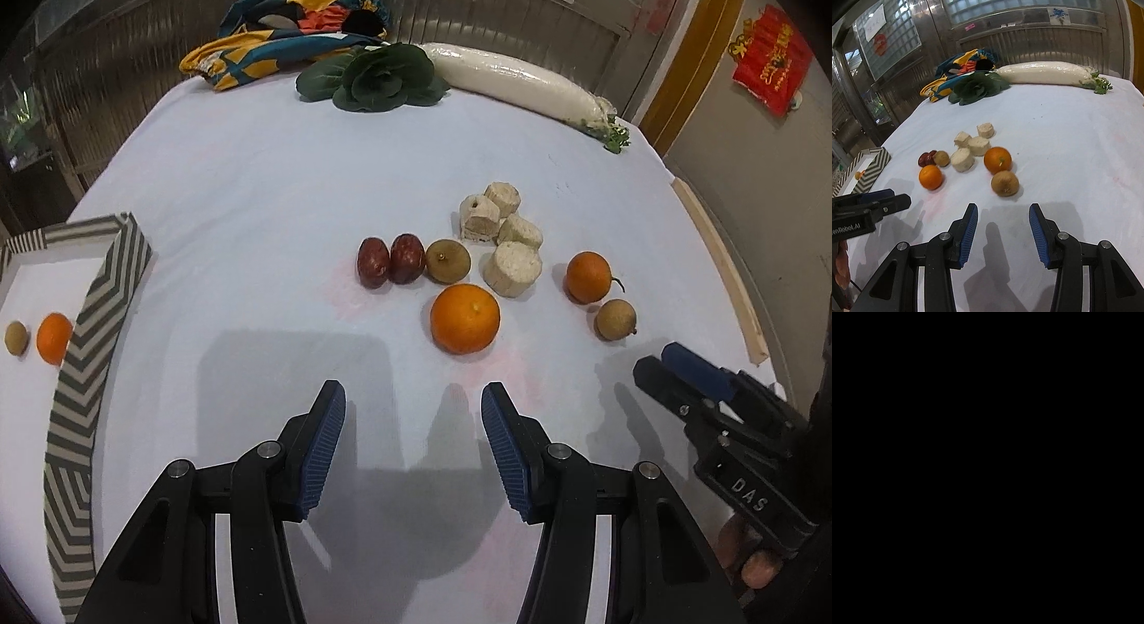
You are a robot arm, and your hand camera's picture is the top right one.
Camera distance of the brown longan near [1004, 183]?
The depth is 14.2 centimetres.
Give me the depth of the spot at [916, 197].
It's roughly 19.4 centimetres from the lens.
Seen from the camera, which is farther off, the spot at [1098, 102] or the spot at [884, 246]?
The spot at [1098, 102] lies farther out.
Please compute the straight-line distance between the spot at [884, 246] and the brown longan near [1004, 183].
Approximately 19.5 centimetres.
How far off is the spot at [887, 186] from whoever took this picture?
23.8 centimetres, roughly.
distance from the spot at [1055, 159] to the spot at [916, 197]?
They're about 19.9 centimetres apart.
depth of the spot at [1084, 142]
17.6 centimetres from the camera.
